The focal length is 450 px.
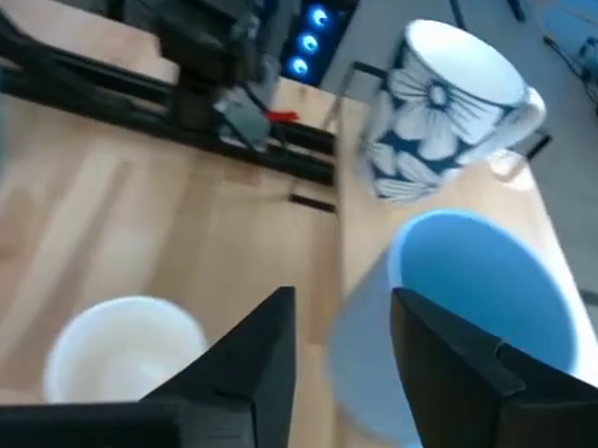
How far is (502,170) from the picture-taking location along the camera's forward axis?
1.323 ft

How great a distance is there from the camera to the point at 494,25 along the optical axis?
11.814 ft

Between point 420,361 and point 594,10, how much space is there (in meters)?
5.376

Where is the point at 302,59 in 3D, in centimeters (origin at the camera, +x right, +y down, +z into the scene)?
(1.6, -70.1, 190.1)

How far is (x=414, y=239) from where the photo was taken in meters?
0.180

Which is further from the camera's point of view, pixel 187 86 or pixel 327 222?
pixel 327 222

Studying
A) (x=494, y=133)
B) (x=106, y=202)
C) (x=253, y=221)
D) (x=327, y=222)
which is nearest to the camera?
(x=494, y=133)

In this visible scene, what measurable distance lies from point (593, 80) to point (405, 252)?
13.790 ft

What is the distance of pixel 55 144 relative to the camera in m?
0.446

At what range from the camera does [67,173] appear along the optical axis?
0.431 meters

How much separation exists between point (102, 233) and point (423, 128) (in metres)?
0.294

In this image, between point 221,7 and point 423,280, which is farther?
point 221,7

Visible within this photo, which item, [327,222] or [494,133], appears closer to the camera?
[494,133]

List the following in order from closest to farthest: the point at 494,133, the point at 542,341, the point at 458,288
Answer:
the point at 542,341 → the point at 458,288 → the point at 494,133

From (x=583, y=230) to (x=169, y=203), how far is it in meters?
2.324

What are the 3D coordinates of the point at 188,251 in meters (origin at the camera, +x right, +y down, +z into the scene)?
(-0.103, 0.026, 0.420)

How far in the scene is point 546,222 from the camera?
37.6 cm

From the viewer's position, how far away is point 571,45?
381.9 cm

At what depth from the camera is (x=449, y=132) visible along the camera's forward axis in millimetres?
259

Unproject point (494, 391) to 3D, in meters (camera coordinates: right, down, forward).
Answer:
(0.027, 0.023, 0.061)

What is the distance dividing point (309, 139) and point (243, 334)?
48.0 cm

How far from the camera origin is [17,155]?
42.4 centimetres

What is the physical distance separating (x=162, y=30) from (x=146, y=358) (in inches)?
10.88
